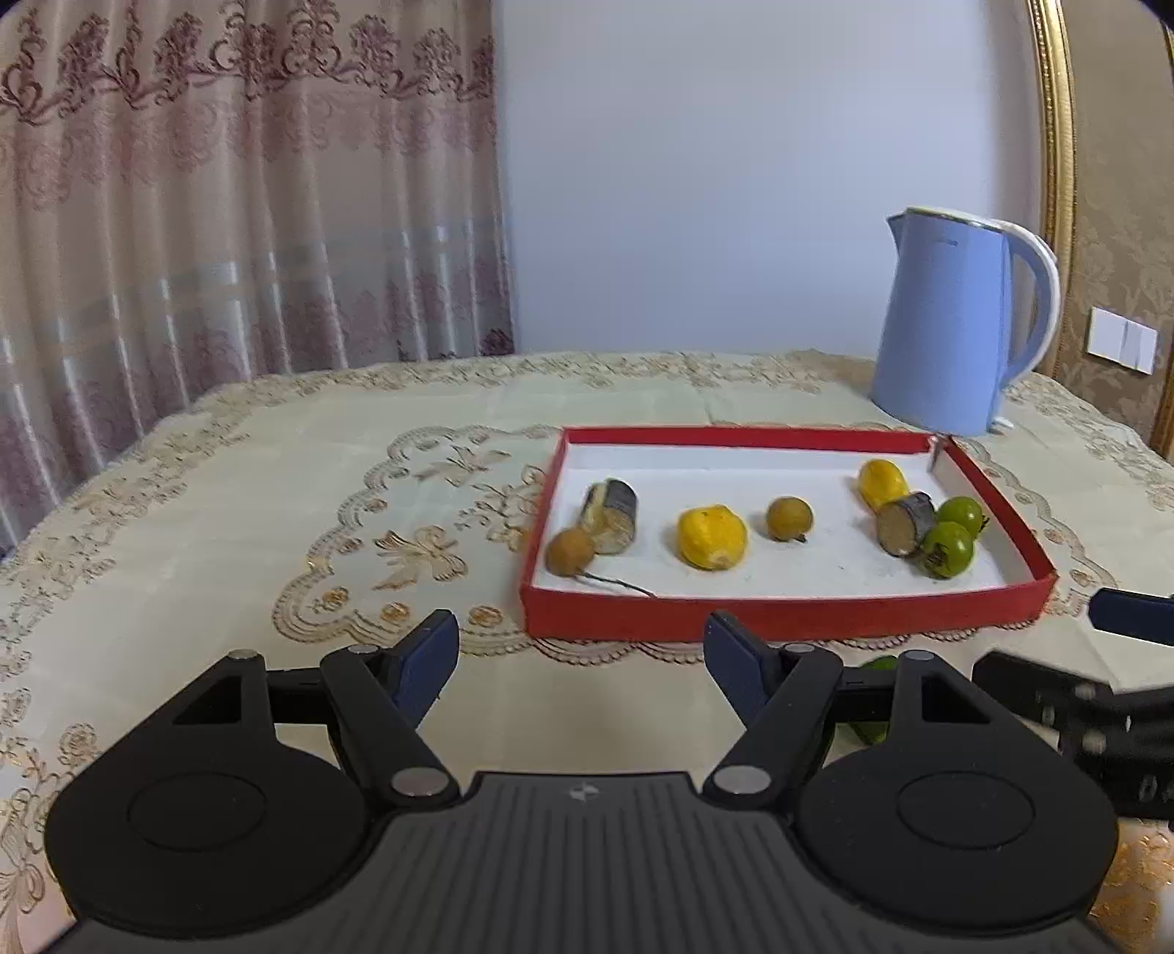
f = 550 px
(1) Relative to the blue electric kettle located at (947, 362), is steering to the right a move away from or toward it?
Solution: toward
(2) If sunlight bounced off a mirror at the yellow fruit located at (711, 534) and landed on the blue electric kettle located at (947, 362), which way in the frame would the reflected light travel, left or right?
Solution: right
